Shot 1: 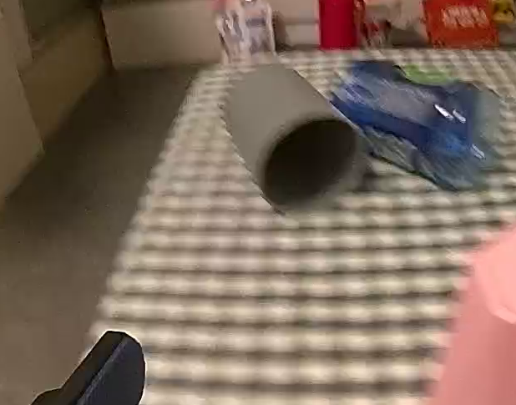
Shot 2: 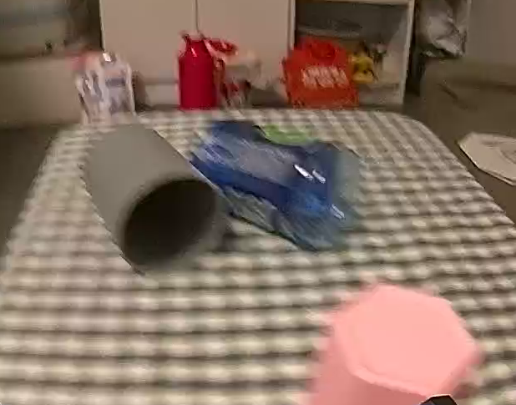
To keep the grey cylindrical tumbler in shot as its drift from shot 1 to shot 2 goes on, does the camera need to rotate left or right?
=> left
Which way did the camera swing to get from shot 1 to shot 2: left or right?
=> right
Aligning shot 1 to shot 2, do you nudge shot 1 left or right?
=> left
